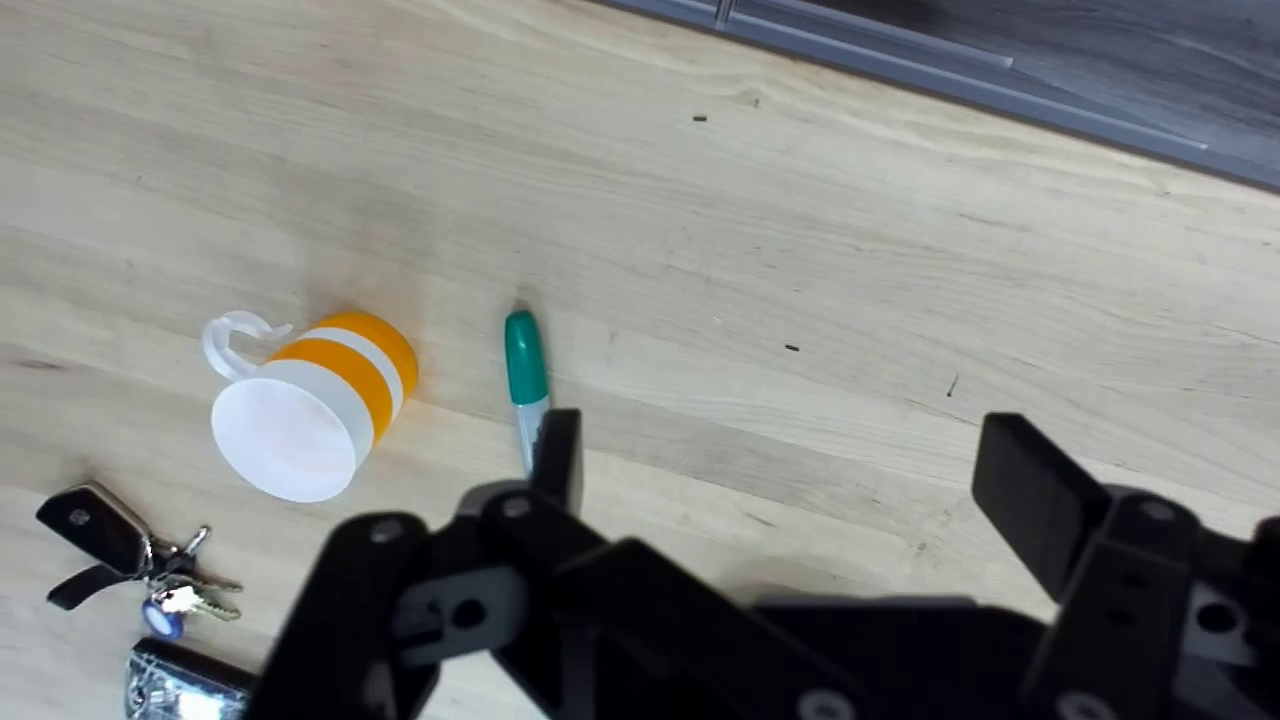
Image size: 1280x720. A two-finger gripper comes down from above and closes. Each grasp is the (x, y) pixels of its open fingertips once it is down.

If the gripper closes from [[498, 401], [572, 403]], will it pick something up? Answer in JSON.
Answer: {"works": true}

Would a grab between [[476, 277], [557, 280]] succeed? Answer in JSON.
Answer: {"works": false, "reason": "misses"}

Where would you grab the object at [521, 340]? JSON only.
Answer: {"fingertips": [[498, 370], [566, 374]]}

